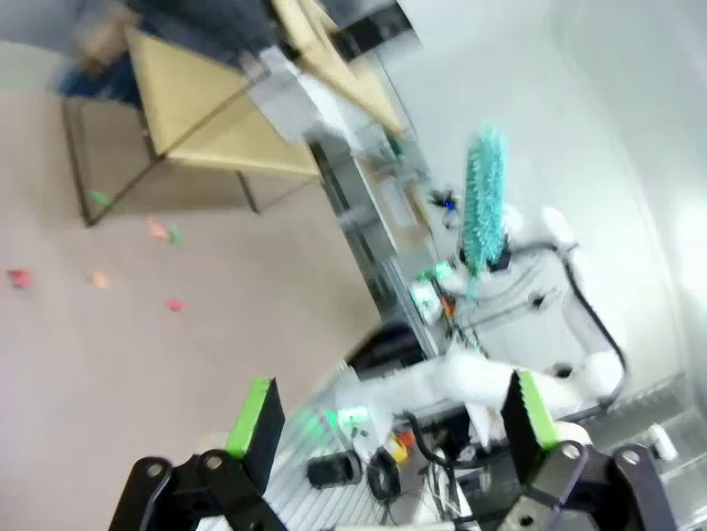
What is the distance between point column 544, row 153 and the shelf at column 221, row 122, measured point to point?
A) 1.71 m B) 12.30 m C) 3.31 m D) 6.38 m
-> C
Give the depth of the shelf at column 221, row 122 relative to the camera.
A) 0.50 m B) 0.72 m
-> A
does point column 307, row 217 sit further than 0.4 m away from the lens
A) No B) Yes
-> B
